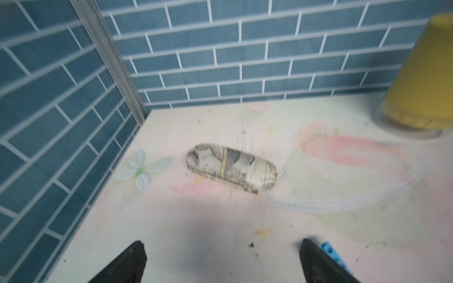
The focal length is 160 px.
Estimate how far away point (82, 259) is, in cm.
21.4
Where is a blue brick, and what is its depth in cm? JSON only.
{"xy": [224, 33], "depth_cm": 37.0}
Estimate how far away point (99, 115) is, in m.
0.385
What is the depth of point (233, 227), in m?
0.218
